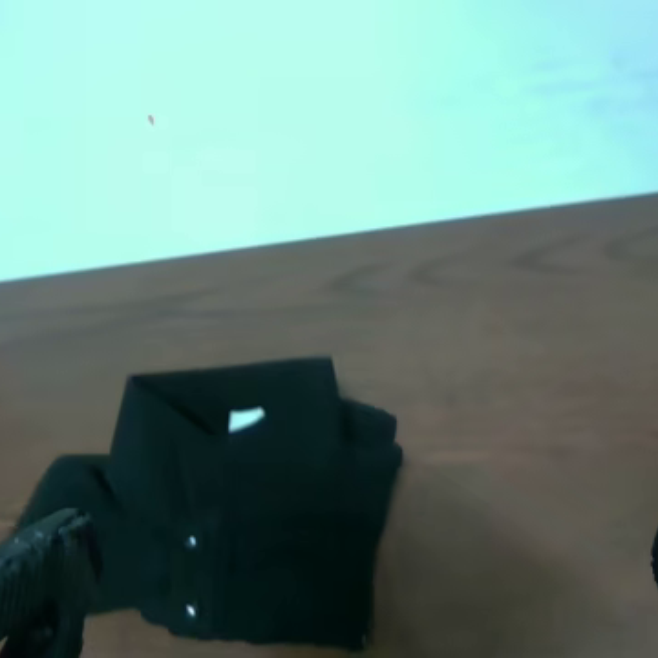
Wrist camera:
(1) how much do we shift the wrist sideways to center the fingers on the dark shirt fabric at (238, 514)
Options: right 0.087 m | left 0.087 m
Solution: left 0.087 m
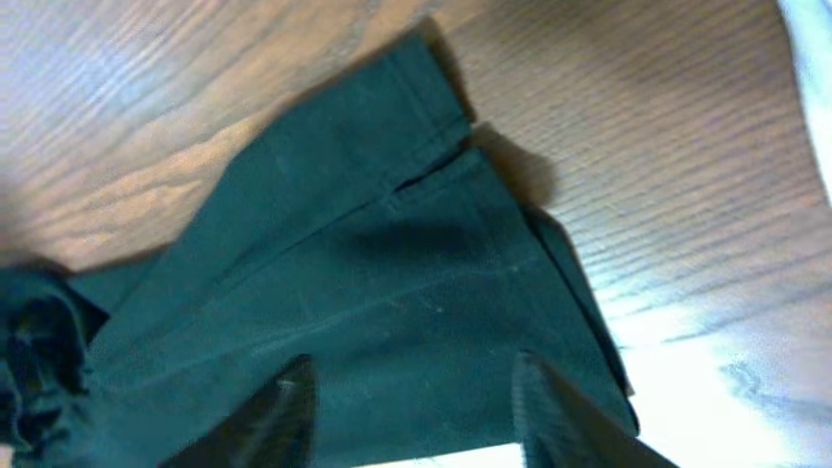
(2) how much do we shift the wrist sideways to center the fingers on the dark shirt fabric at (362, 258)
Options: right 0.027 m | left 0.027 m
Solution: left 0.027 m
